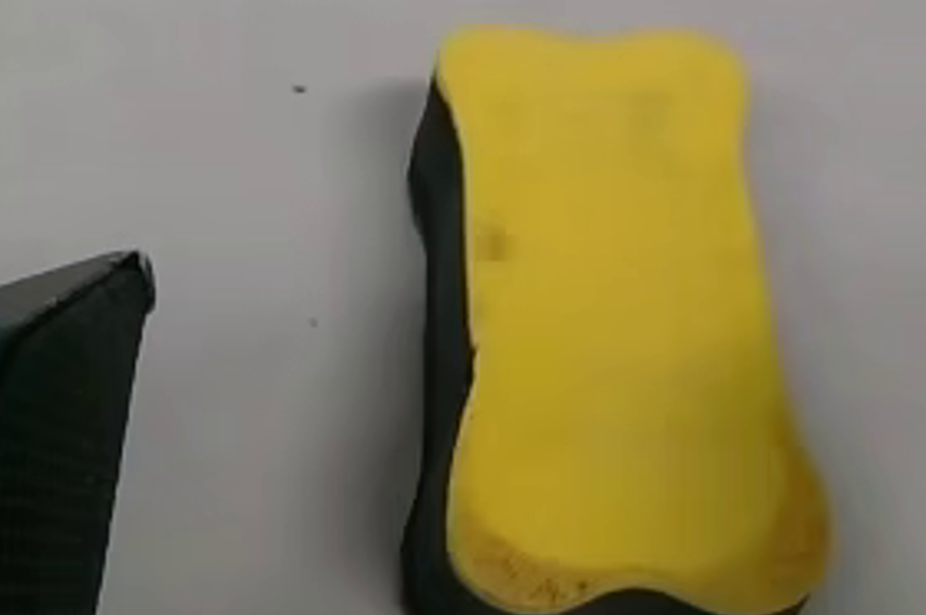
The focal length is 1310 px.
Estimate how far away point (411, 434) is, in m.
0.130
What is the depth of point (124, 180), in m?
0.143
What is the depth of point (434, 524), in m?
0.110
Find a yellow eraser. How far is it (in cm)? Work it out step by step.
Location: (610, 348)
Endpoints: (425, 349), (775, 355)
Apparent span = sqrt((775 - 425)^2 + (355 - 349)^2) = 350 px
Physical span: about 3.2 cm
Distance = focal length * physical span / apparent span = 1310 * 3.2 / 350 = 12.0 cm
